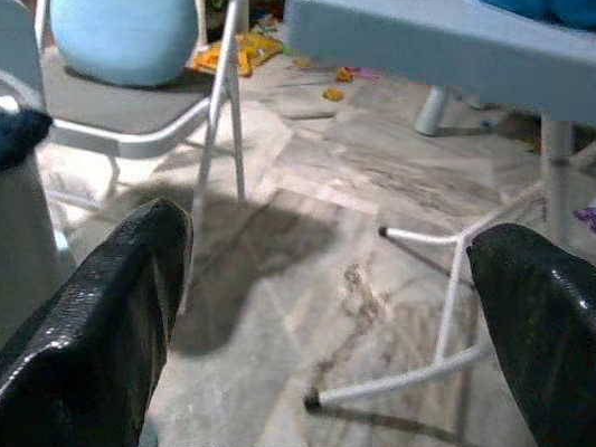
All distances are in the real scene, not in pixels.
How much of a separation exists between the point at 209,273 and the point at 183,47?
0.50 m

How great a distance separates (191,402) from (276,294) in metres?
0.31

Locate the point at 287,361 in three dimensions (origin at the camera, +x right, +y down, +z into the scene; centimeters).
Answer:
(-2.1, 28.2, 92.9)

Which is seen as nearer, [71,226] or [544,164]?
[544,164]

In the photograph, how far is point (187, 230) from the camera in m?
0.10

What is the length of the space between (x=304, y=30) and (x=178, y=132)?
1.738 feet

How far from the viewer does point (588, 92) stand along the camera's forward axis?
0.28 meters

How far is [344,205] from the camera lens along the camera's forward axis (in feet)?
4.38

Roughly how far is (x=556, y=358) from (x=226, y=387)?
871 millimetres

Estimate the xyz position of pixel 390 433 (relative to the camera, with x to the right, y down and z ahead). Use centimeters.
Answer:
(17.1, 38.8, 83.9)

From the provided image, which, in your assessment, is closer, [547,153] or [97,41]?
[547,153]

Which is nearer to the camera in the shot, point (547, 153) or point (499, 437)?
point (547, 153)

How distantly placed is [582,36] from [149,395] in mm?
348

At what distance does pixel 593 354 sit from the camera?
0.211ft

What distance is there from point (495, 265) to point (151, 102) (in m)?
0.85

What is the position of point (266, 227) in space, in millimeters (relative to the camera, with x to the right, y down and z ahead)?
(-85, 11, 1226)

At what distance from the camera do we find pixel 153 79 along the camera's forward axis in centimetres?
88.1

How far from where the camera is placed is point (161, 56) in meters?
0.86

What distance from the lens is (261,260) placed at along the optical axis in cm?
113.1

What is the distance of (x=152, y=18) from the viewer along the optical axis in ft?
2.78

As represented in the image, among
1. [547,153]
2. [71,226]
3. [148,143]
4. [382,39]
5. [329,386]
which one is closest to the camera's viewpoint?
[382,39]

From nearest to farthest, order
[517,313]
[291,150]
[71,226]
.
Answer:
[517,313] → [71,226] → [291,150]

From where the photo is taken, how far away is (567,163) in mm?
556
